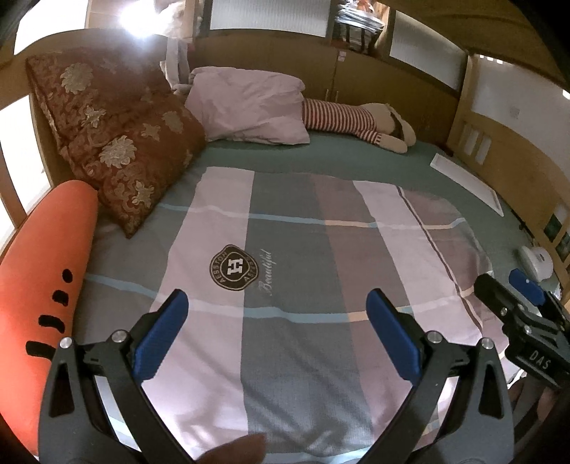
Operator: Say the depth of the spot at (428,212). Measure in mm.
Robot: roughly 516 mm
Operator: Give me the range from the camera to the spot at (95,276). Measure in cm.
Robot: roughly 27.1 cm
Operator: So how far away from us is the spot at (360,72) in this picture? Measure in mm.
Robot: roughly 1010 mm
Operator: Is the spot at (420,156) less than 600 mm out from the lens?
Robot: no
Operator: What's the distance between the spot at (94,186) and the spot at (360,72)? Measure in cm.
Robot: roughly 141.9 cm
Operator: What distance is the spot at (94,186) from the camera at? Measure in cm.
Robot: roughly 30.7 cm
